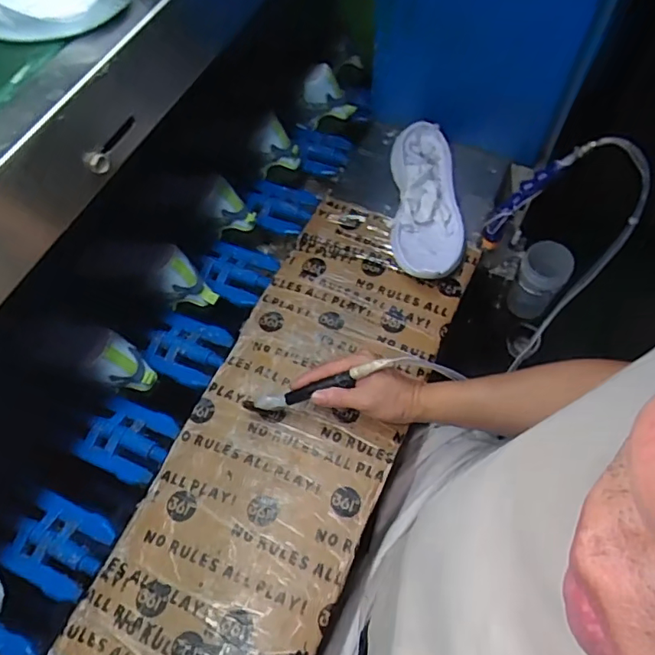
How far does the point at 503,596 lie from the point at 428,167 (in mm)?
641

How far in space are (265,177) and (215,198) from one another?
15.8 cm

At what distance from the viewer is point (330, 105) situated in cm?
89.6

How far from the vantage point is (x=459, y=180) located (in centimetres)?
81.1

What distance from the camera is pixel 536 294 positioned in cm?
83.6

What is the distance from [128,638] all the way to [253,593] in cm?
13.1

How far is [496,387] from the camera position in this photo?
55.5 cm

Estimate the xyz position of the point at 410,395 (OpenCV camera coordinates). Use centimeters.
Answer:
(9.1, 7.5, 58.0)

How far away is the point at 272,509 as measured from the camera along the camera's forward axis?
59.3cm

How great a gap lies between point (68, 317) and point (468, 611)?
66.3 centimetres

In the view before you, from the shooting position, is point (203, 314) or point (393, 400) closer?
point (393, 400)

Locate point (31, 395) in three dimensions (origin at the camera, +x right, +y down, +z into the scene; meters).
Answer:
(-0.390, 0.089, 0.699)

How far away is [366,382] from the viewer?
0.589 metres

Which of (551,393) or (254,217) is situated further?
(254,217)

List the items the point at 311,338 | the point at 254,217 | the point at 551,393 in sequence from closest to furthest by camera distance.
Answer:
the point at 551,393 → the point at 311,338 → the point at 254,217

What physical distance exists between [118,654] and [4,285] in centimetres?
47.6

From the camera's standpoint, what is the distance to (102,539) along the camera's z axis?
62.6 centimetres

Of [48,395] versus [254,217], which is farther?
[254,217]

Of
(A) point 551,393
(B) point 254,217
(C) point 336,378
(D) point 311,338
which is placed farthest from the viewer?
(B) point 254,217

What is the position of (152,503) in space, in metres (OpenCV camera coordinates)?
(-0.200, 0.201, 0.605)

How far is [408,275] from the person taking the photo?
734mm

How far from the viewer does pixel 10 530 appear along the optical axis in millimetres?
628

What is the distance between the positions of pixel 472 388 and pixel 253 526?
28.4cm
